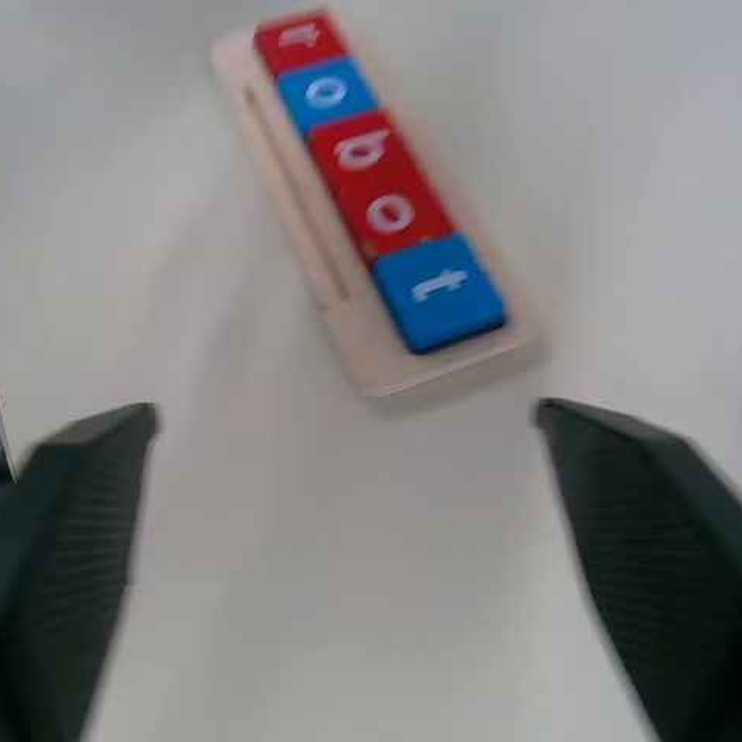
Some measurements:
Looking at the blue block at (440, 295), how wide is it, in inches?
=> The blue block at (440, 295): about 1.2 in.
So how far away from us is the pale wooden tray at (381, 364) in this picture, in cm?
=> Approximately 18.4 cm.
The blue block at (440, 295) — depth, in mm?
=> 180 mm, roughly.
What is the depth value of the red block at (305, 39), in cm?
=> Maybe 23.7 cm.
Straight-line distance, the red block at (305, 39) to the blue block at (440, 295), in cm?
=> roughly 12.8 cm
